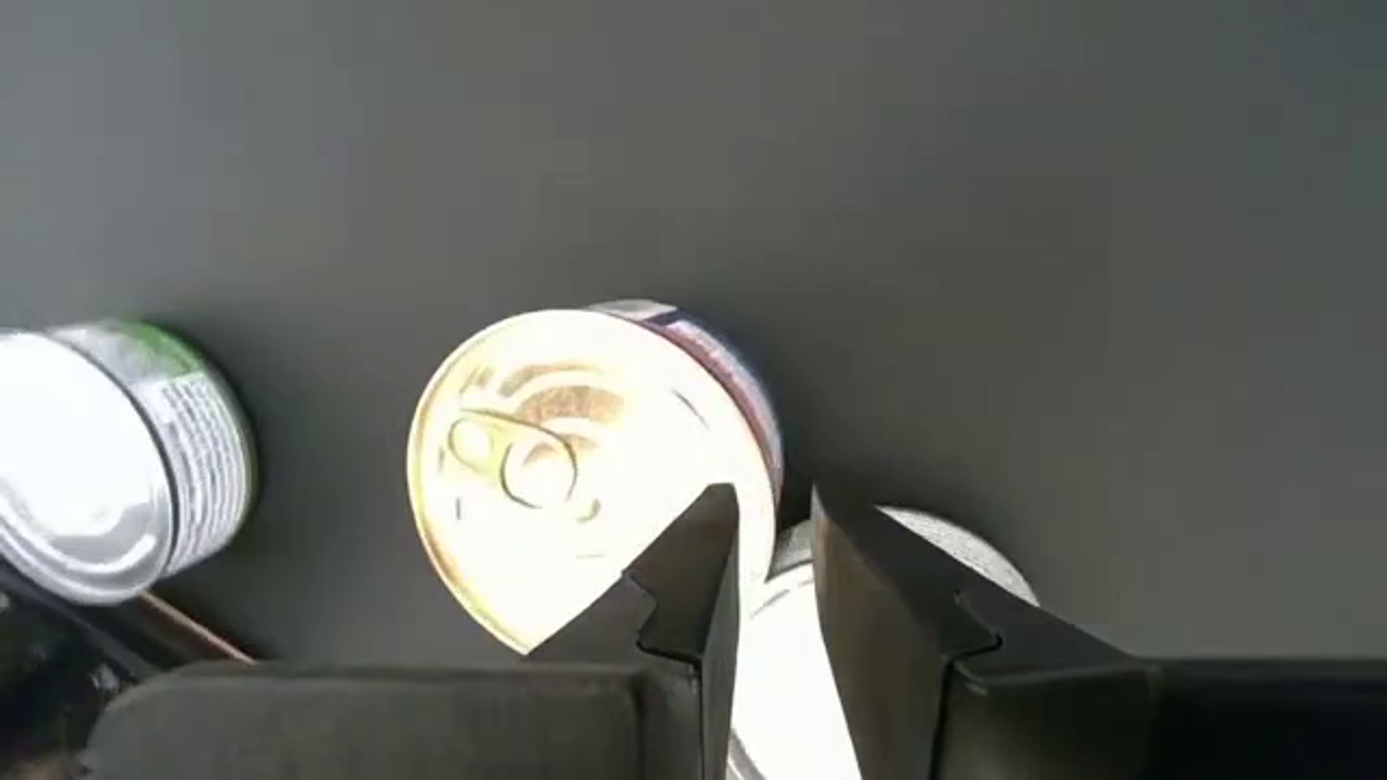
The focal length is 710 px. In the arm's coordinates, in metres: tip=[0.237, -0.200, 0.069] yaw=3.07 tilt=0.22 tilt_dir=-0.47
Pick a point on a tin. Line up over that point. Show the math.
Tin: pixel (126, 462)
Where the gripper would land: (799, 395)
Error right in the image ≈ -0.193 m
Error up in the image ≈ -0.024 m
Image right, in the arm's axes = (cos(yaw), sin(yaw)) = (cos(3.07), sin(3.07)) = (-0.997, 0.072)
Image up, in the arm's axes = (-sin(yaw), cos(yaw)) = (-0.072, -0.997)
Move = error right × image right + error up × image up = -0.193 × (-0.997, 0.072) + (-0.024) × (-0.072, -0.997) = (0.194, 0.010) m
Target = tip + move = (0.237, -0.200) + (0.194, 0.010) = (0.431, -0.190) m
Length of the move = √(0.194² + 0.010²) = 0.194 m
Lined up before the move (within 0.02 m)? 0.194 ≥ 0.02, so no
